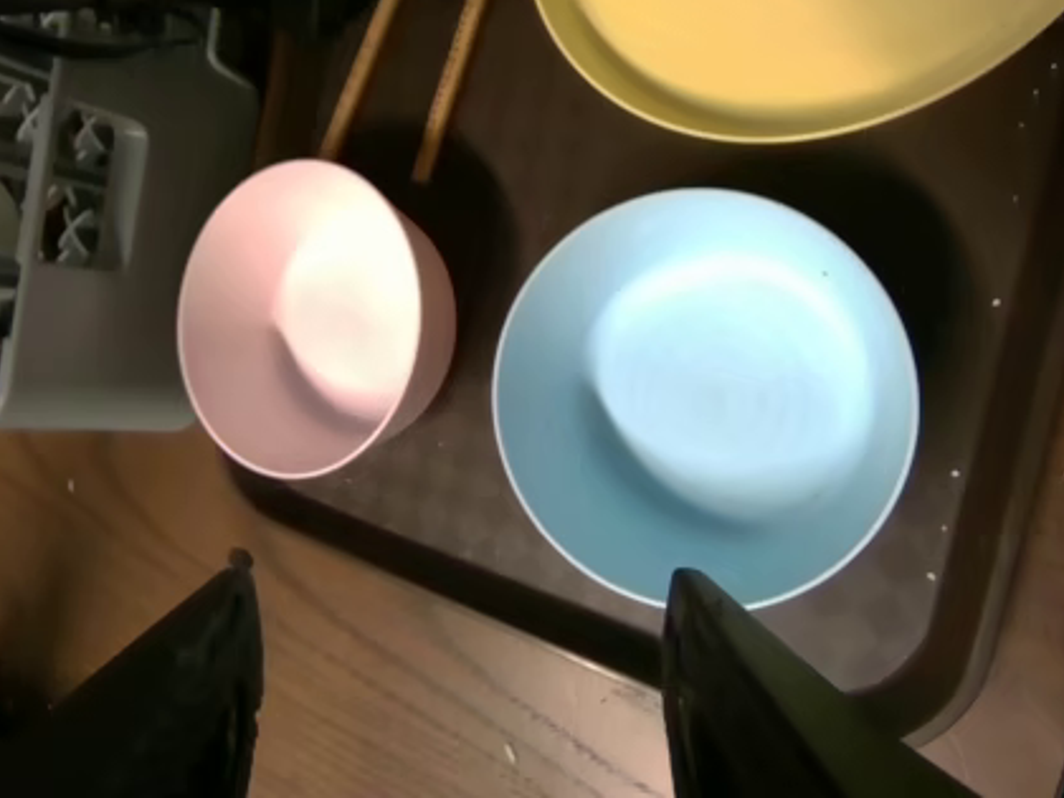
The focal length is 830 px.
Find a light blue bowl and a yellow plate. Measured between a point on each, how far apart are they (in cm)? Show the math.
Light blue bowl: at (708, 388), depth ≈ 27.1 cm
Yellow plate: at (771, 13), depth ≈ 26.8 cm
Offset across the image ≈ 12.5 cm
Depth offset = 27.1 − 26.8 = 0.3 cm
Total distance = √(offset across the image² + depth offset²) = √(12.5² + 0.3²) = 12.5 cm
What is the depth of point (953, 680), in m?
0.23
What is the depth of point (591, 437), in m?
0.28
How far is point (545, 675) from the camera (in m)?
0.30
